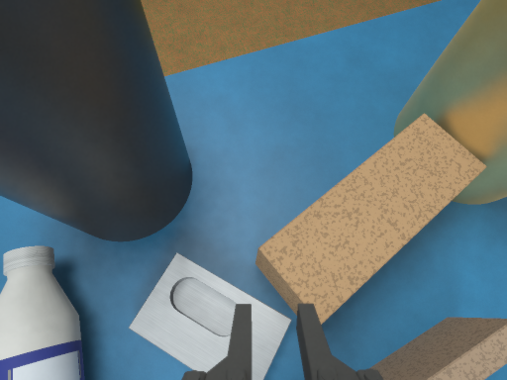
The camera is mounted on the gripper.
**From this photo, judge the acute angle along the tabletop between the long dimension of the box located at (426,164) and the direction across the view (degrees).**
39 deg

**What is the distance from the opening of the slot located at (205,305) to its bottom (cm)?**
1.1 centimetres

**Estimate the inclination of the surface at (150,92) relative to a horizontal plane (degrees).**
88 deg

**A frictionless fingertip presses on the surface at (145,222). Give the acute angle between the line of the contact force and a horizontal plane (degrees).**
1 deg

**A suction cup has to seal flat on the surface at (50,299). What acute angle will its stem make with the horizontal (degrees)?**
29 deg

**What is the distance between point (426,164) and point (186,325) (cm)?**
20.3 centimetres

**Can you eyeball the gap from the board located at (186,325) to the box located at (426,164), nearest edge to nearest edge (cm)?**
0.6 centimetres

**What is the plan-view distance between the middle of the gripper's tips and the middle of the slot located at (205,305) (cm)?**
4.3 centimetres

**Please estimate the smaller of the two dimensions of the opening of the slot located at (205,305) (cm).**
2.6 centimetres

